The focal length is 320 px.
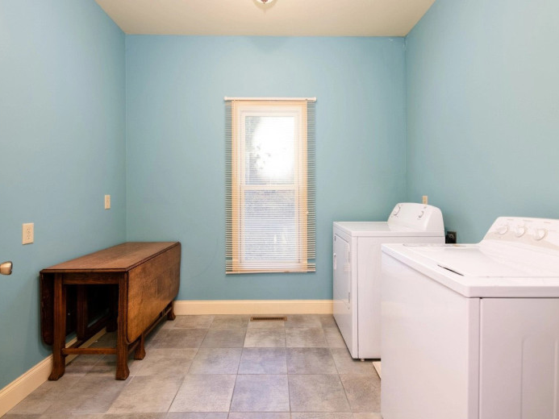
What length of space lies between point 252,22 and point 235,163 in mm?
1207

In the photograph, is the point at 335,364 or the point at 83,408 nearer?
the point at 83,408

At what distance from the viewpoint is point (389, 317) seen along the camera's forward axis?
4.65 ft

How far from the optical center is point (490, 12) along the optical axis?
1.80 meters

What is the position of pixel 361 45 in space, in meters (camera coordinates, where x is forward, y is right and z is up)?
(3.03, 0.77, 1.54)

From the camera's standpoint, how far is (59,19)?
2.05m

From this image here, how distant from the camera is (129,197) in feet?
9.88

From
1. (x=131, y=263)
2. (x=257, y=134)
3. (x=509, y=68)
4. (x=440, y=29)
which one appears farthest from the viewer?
(x=257, y=134)

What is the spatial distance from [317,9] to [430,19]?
893 millimetres

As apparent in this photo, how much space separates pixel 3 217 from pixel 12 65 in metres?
0.78

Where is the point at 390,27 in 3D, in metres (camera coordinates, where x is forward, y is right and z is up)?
(2.88, 0.99, 1.62)

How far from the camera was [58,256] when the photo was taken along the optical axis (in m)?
2.05

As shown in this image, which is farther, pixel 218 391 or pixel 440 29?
pixel 440 29

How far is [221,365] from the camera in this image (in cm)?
212

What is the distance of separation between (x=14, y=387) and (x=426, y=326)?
2.06 meters

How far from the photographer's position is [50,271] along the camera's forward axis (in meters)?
1.87

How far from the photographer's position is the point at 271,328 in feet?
8.94

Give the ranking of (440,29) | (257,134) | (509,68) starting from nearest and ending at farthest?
(509,68)
(440,29)
(257,134)

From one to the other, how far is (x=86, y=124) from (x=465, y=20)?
268 cm

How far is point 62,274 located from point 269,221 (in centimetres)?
165

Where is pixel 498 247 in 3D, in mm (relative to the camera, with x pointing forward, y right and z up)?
(1417, 963, -169)

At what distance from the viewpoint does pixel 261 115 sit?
3.00 meters

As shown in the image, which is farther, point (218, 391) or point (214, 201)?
point (214, 201)
